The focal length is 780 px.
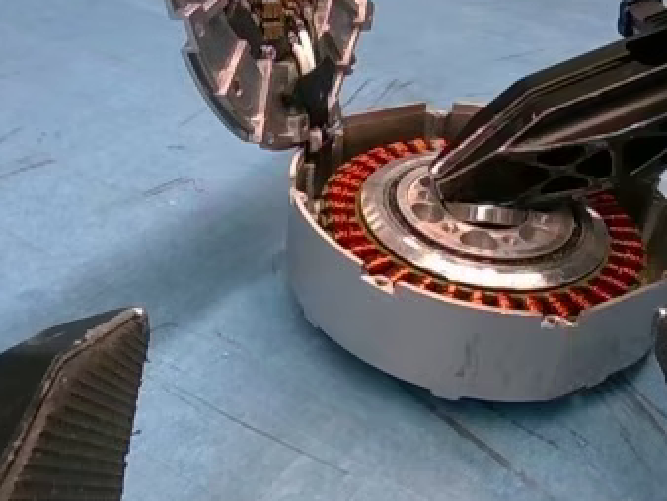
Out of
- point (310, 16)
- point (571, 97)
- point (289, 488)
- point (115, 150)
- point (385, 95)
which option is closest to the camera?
point (289, 488)

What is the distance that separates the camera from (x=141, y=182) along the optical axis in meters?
0.24

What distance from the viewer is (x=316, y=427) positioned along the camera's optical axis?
0.16 meters

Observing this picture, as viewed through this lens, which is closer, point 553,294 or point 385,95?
point 553,294

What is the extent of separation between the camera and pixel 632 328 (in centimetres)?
16.2

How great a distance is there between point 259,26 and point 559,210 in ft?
0.27

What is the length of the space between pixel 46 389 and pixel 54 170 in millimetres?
177

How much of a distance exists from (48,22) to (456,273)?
0.26 meters

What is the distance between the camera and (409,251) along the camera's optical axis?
0.17m

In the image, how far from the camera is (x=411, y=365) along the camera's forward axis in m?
0.16

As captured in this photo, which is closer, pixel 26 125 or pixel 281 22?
pixel 281 22

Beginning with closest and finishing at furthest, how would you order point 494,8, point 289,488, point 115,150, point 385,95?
point 289,488, point 115,150, point 385,95, point 494,8

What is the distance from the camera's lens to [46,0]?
36.7 centimetres

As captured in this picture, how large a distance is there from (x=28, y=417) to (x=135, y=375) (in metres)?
0.03

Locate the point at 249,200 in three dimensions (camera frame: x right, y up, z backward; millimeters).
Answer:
(-25, 15, -233)

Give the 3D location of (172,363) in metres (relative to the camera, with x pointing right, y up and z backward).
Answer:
(-0.036, -0.025, -0.172)

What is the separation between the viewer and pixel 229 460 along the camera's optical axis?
151 millimetres

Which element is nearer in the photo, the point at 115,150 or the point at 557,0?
the point at 115,150

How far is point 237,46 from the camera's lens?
16.4 cm

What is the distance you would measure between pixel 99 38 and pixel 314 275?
0.21 metres

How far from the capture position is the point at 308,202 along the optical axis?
193mm

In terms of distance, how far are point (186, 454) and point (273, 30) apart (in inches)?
3.82

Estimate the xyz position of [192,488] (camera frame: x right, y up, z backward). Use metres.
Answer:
(-0.026, -0.045, -0.144)
